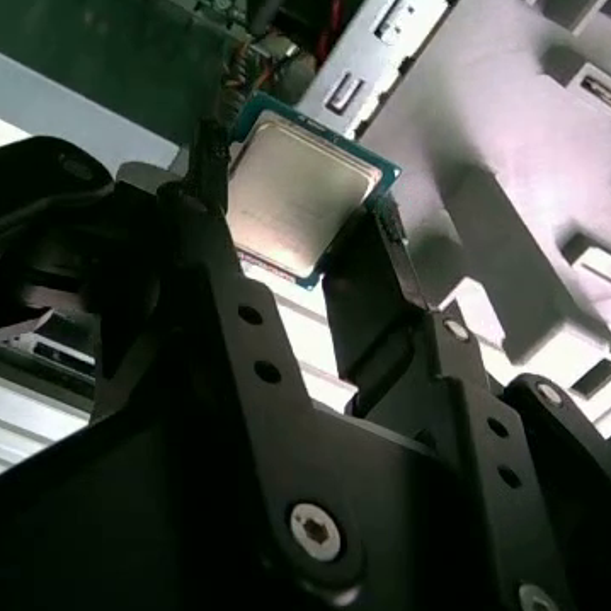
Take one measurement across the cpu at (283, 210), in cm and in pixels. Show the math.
True size ≈ 3.4 cm
Edge pixels: (257, 259), (327, 130)
Size in pixels = sqrt((327 - 257)^2 + (259 - 130)^2) = 147 px
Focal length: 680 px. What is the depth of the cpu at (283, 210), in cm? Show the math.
Distance from the camera = focal length * true size / size in pixels = 680 * 3.4 / 147 = 15.7 cm
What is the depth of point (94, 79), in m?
0.206
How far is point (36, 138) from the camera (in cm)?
10.9
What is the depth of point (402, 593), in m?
0.068
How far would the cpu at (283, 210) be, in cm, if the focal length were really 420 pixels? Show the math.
Distance from the camera = focal length * true size / size in pixels = 420 * 3.4 / 147 = 9.7 cm
